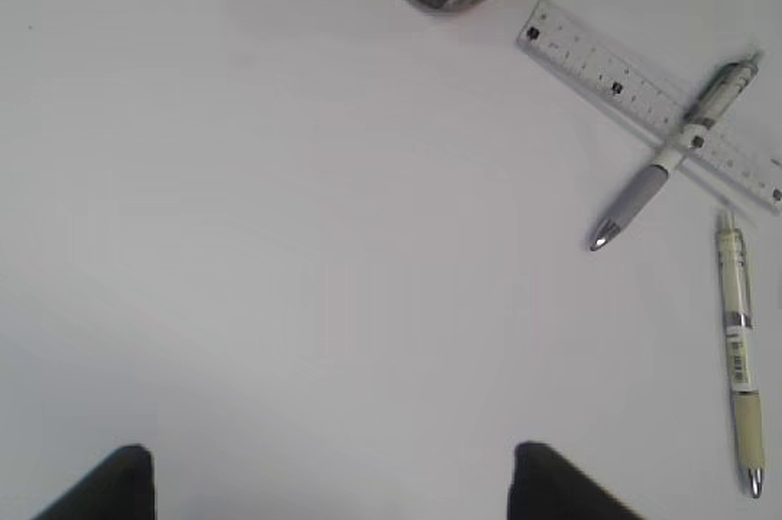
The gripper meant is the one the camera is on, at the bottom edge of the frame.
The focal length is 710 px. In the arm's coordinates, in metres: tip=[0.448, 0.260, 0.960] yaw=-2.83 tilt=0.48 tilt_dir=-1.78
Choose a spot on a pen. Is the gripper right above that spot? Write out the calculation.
Pen: at (732, 252)
Going straight down, the gripper lands at: (216, 402)
Error right in the picture ≈ 0.253 m
Error up in the picture ≈ 0.072 m
Picture right, in the arm's axes = (cos(yaw), sin(yaw)) = (cos(-2.83), sin(-2.83)) = (-0.952, -0.307)
Picture up, in the arm's axes = (-sin(yaw), cos(yaw)) = (0.307, -0.952)
Move = error right × picture right + error up × picture up = 0.253 × (-0.952, -0.307) + 0.072 × (0.307, -0.952) = (-0.219, -0.146) m
Goal = tip + move = (0.448, 0.260) + (-0.219, -0.146) = (0.229, 0.114) m
Length of the move = √((-0.219)² + (-0.146)²) = 0.263 m
Lined up (within 0.02 m)? 0.263 ≥ 0.02, so no
